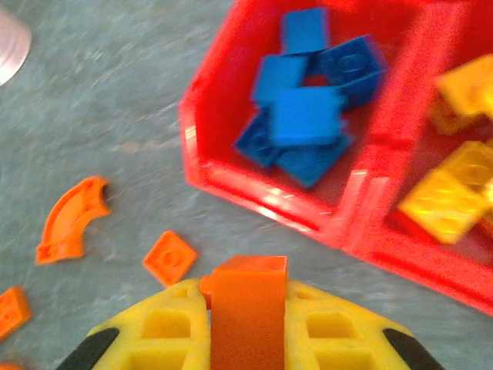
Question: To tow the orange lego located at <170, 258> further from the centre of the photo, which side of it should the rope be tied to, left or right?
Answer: Left.

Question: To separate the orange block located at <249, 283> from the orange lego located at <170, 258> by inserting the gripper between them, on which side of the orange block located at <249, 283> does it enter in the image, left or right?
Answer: Left.

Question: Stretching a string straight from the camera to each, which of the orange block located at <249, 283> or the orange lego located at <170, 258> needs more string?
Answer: The orange lego.

